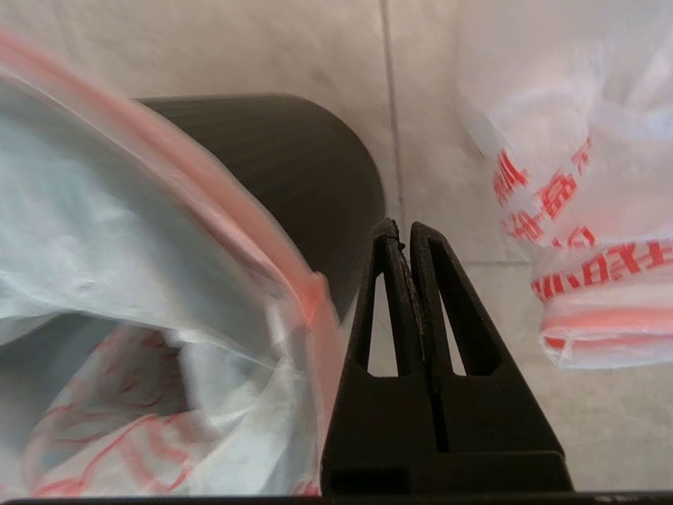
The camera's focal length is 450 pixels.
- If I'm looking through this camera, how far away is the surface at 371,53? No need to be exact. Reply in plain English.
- I'd say 337 mm.
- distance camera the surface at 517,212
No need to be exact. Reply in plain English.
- Somewhere near 227 mm.
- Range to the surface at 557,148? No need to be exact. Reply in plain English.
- The camera is 203 mm from the surface at 557,148.
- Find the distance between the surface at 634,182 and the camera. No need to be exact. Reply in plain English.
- Its depth is about 188 mm.
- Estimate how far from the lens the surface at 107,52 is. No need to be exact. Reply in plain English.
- 433 mm.
